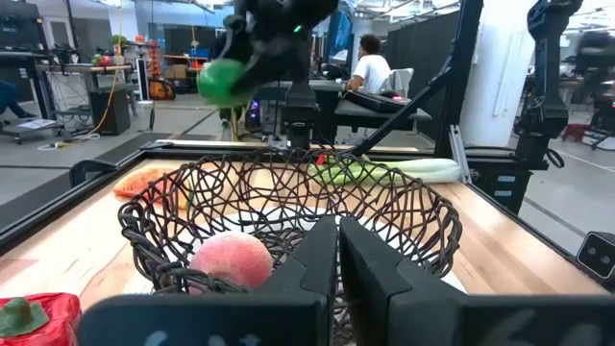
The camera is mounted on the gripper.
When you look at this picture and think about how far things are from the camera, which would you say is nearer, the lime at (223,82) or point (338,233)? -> point (338,233)
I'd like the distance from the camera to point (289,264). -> 7.0 cm
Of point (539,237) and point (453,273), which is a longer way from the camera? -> point (539,237)
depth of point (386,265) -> 6.9 cm
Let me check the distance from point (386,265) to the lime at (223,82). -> 39.1 cm
